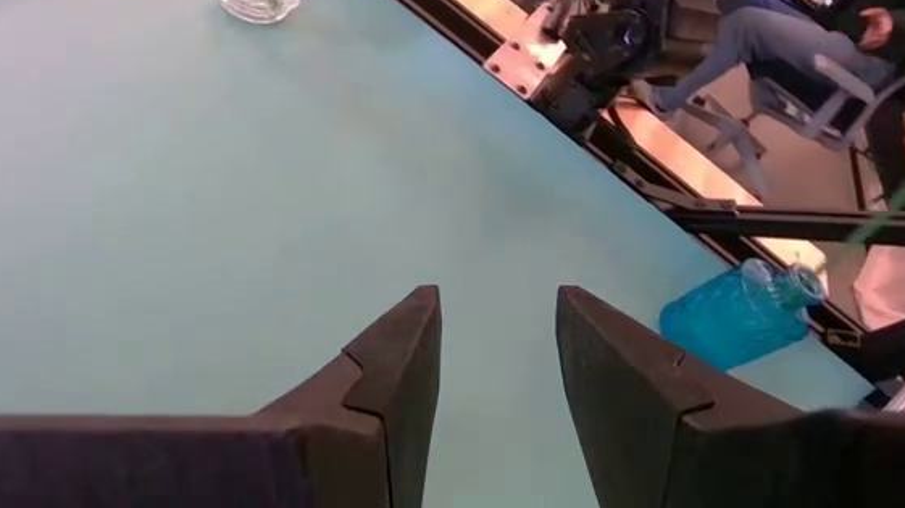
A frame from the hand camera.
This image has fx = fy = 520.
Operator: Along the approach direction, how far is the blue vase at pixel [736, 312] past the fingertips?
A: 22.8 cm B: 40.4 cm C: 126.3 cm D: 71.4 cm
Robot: A
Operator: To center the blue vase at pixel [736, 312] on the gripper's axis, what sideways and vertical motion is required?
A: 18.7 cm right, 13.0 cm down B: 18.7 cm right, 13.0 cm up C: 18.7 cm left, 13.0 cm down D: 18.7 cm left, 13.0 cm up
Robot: A
